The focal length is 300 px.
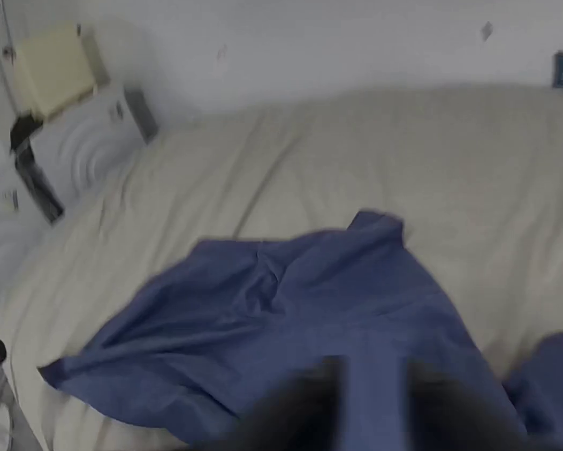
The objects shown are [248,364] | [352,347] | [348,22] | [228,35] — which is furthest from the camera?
[228,35]

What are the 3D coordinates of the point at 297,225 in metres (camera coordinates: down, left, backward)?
(0.000, -0.023, -0.448)

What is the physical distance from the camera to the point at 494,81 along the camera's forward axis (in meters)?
0.719

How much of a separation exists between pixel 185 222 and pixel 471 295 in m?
0.497

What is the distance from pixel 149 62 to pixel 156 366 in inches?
58.67

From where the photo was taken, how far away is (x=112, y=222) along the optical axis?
2.421ft

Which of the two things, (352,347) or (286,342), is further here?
(286,342)

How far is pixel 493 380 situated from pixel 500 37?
95.5cm

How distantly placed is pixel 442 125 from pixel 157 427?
70.2cm

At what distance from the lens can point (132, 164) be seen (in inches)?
43.71

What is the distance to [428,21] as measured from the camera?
2.344 feet

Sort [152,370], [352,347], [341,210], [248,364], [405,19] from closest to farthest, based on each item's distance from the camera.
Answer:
[352,347], [248,364], [152,370], [341,210], [405,19]

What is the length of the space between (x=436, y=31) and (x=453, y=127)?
447mm

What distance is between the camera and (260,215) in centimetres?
50.5

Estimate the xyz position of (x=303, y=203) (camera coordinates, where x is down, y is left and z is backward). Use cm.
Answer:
(-3.4, -3.4, -48.5)

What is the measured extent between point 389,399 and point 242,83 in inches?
48.87

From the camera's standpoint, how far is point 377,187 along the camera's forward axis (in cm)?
45.4

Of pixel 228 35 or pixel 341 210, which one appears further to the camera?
pixel 228 35

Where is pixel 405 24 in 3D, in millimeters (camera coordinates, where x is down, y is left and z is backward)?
(-633, -342, -758)

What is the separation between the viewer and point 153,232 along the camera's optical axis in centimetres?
59.9

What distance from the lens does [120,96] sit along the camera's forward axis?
135.6 cm

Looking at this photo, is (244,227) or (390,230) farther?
(244,227)

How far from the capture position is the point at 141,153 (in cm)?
118.9
